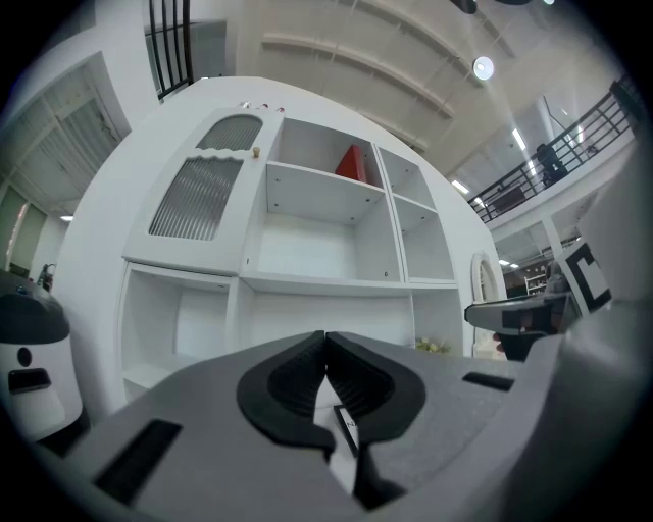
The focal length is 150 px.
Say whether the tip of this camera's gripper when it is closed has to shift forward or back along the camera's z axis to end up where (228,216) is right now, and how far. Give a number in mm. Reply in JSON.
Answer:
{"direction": "forward", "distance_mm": 179}

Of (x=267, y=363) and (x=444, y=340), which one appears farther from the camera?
(x=444, y=340)

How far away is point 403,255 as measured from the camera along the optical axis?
1.366ft

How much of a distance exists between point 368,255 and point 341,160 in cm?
50.7

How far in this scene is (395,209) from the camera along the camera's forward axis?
0.47 m

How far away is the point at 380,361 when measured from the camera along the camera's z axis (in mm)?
66

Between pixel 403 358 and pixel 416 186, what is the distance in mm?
866

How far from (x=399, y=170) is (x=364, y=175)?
37.0 centimetres

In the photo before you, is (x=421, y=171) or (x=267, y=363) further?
(x=421, y=171)

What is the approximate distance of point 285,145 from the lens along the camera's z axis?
609 millimetres

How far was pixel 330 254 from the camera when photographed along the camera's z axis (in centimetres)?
62.3

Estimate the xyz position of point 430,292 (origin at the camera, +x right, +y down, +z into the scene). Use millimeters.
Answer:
(402, 129, 523)

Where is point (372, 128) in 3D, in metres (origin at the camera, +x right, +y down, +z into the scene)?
(0.466, -1.293, 1.229)

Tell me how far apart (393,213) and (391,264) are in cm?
16.7

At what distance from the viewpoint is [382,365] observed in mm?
62

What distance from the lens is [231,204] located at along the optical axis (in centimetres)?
29.8

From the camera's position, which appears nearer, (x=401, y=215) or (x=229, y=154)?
(x=229, y=154)

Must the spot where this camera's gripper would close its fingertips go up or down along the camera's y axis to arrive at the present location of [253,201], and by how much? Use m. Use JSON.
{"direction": "up", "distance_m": 0.184}

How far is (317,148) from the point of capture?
2.070ft

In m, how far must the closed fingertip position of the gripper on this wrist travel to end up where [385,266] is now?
0.39

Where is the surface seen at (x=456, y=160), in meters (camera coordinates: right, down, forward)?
(4.171, -3.151, 3.548)

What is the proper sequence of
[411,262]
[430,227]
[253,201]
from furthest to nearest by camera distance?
[411,262]
[430,227]
[253,201]

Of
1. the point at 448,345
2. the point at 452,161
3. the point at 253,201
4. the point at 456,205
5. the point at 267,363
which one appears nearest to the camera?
the point at 267,363

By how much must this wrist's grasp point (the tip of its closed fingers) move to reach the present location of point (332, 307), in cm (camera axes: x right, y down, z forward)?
(1.5, 12.8, 44.9)

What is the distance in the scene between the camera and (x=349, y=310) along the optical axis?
576 millimetres

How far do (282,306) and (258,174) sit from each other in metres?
0.41

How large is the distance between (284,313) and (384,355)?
487 mm
